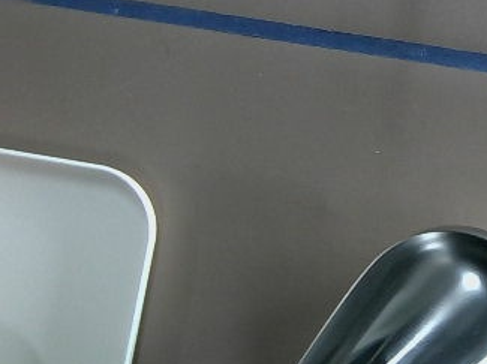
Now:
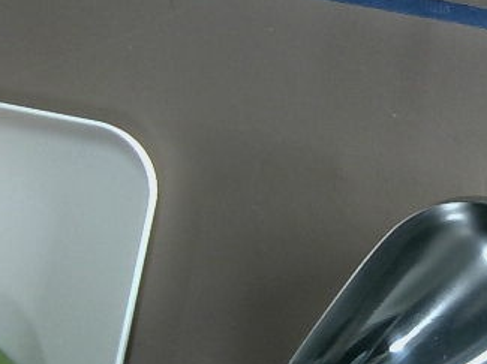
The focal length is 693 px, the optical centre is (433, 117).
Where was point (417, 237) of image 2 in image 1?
[399, 266]
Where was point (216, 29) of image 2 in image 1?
[210, 76]
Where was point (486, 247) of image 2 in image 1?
[464, 274]
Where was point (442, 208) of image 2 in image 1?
[422, 238]
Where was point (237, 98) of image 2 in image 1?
[230, 139]
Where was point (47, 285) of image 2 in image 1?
[53, 321]
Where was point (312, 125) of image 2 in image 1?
[301, 163]
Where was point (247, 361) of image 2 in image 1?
out of view
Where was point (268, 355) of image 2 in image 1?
out of view
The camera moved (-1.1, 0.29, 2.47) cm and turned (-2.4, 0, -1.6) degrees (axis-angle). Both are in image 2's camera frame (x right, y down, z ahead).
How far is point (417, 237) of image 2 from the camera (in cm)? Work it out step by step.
Same point in image 1: (399, 266)
Lens distortion: small
With the camera's turn undone = (399, 266) rotated by (2.4, 0, 1.6) degrees = (396, 235)
Parallax in x = 396 - 417 = -21 px
Pixels from centre = 396 - 433 = -37 px
Depth = (focal length * move right - pixels from centre * move ahead) / parallax = (693 * (-1.1) - (-37) * 2.47) / (-21) = (-762.3 - (-91.39)) / (-21) = -670.91 / (-21) = 31.9 cm
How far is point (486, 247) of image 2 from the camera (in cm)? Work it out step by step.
Same point in image 1: (464, 274)
Lens distortion: small
With the camera's turn undone = (464, 274) rotated by (2.4, 0, 1.6) degrees = (460, 245)
Parallax in x = 460 - 486 = -26 px
Pixels from centre = 460 - 433 = 27 px
Depth = (focal length * move right - pixels from centre * move ahead) / parallax = (693 * (-1.1) - 27 * 2.47) / (-26) = (-762.3 - 66.69) / (-26) = -828.99 / (-26) = 31.9 cm
